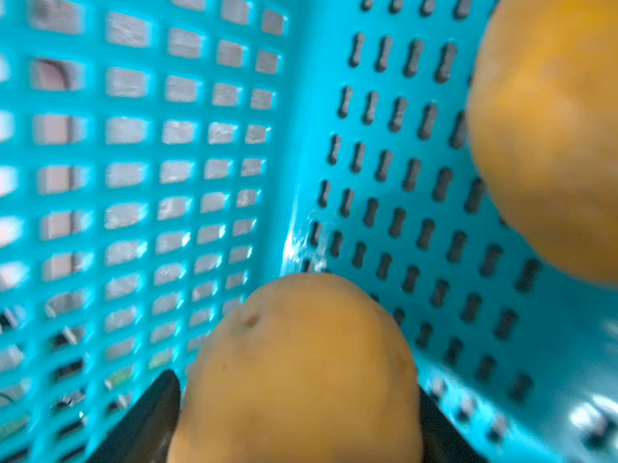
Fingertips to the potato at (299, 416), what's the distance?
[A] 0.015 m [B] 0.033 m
B
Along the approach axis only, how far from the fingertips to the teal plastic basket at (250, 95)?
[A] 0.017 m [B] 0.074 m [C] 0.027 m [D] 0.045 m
D
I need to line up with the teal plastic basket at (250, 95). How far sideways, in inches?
Left 0.5 in
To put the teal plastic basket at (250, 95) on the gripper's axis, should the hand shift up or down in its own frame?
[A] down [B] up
B
